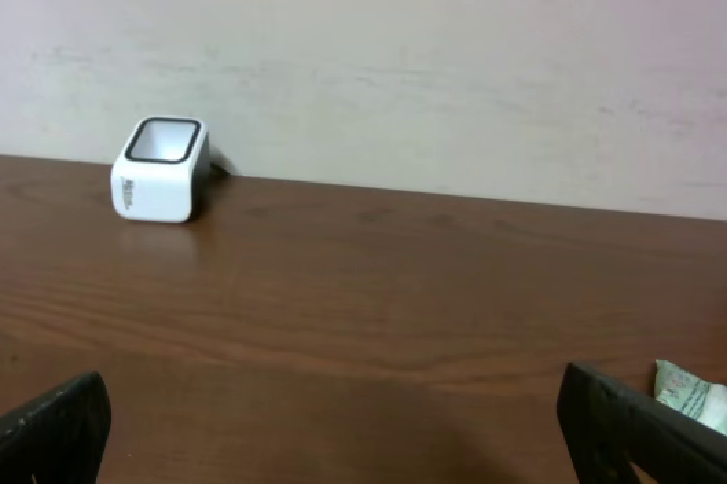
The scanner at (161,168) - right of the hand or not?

No.

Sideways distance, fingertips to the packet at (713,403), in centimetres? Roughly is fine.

Should be 26cm to the right.

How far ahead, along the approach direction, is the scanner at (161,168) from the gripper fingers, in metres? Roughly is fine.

0.39m ahead.

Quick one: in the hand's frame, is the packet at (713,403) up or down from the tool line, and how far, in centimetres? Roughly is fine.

For the arm to point straight at the packet at (713,403), its up/down shift in the tool frame is 15cm down.

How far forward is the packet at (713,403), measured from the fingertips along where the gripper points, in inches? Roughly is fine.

Looks like 6in.

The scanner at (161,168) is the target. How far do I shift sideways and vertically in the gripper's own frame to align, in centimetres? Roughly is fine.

The gripper should go 18cm to the left and 5cm down.

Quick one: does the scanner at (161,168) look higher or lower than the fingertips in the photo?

In the photo, the scanner at (161,168) appears higher than the fingertips.

